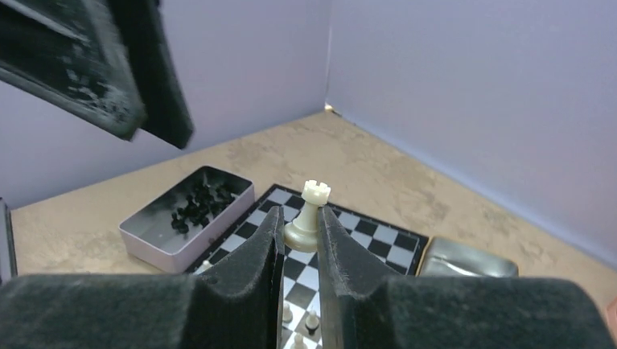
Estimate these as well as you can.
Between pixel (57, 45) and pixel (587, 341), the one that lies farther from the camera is pixel (57, 45).
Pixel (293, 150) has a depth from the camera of 764 millimeters.
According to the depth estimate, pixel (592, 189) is 531 millimeters from the camera.
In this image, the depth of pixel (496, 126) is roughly 616 millimeters.
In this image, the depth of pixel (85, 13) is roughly 117 millimeters.
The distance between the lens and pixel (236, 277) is 75 millimeters.
